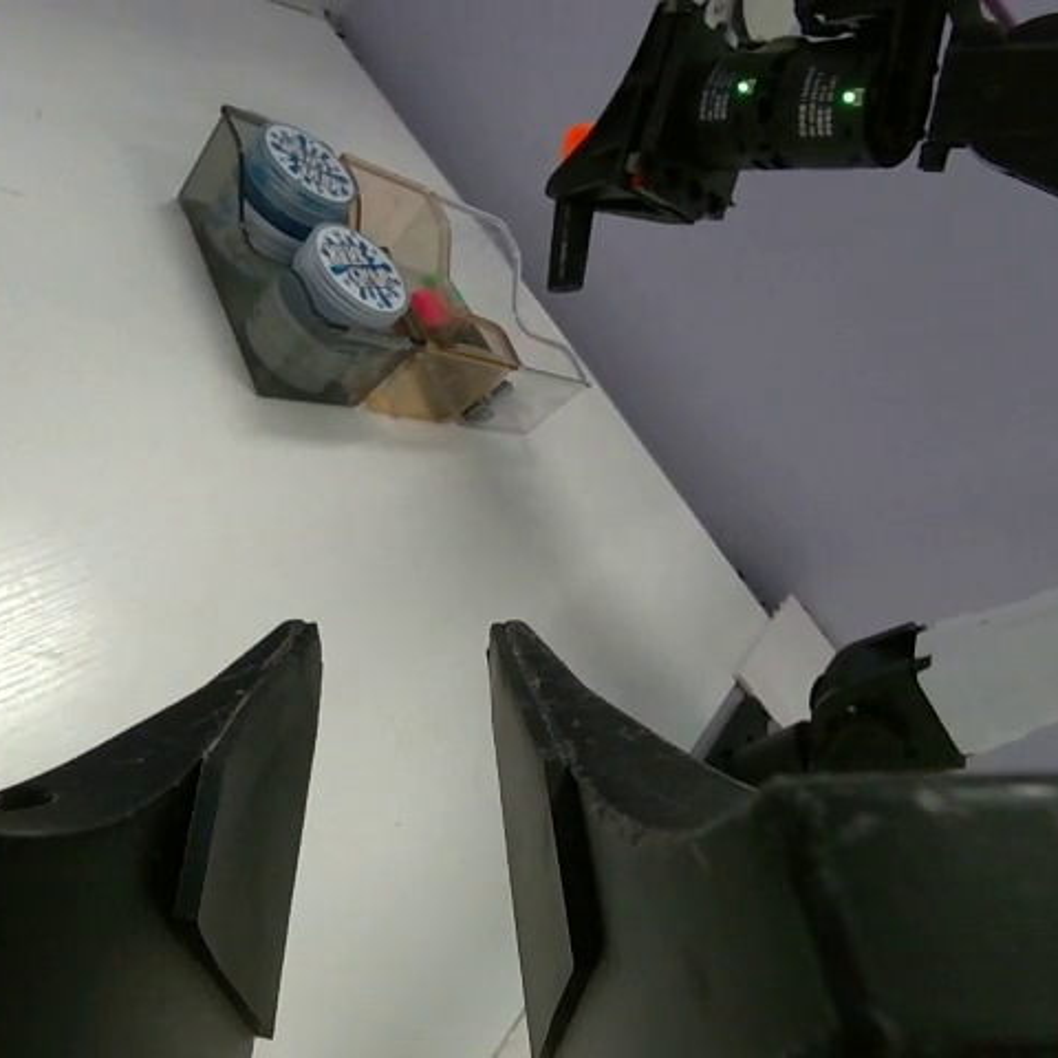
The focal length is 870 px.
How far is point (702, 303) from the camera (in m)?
0.763
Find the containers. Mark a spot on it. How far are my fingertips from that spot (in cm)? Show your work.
Where the fingertips would meet: at (402, 635), depth ≈ 14.9 cm
Containers: at (366, 296), depth ≈ 44.6 cm
Forward = object depth - fingertip depth = 44.6 - 14.9 = 29.7 cm
Right of the fingertips ≈ -3.0 cm
Down from the fingertips ≈ -14.3 cm
Straight-line distance = sqrt(forward^2 + right^2 + down^2) = sqrt(29.7^2 + (-3.0)^2 + (-14.3)^2) = 33.1 cm
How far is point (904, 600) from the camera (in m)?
0.743
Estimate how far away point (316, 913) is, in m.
0.324
